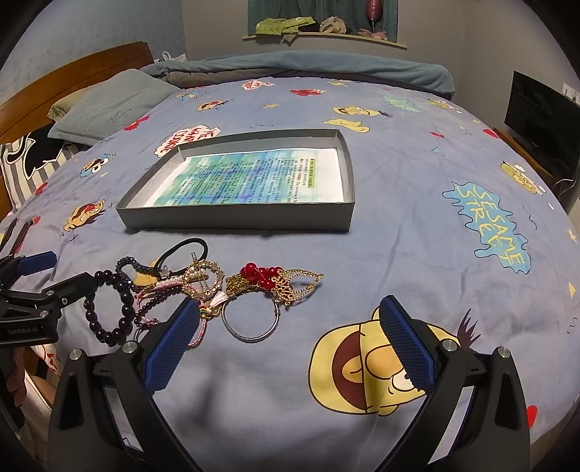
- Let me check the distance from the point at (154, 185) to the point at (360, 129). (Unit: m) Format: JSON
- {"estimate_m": 0.403}
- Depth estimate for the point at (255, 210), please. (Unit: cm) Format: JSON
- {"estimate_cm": 20.6}
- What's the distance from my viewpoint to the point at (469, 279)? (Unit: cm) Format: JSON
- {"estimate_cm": 16.2}
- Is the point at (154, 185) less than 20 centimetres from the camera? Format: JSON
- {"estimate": false}
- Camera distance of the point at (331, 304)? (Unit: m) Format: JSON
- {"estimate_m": 0.164}
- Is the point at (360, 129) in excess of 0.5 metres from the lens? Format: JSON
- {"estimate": false}
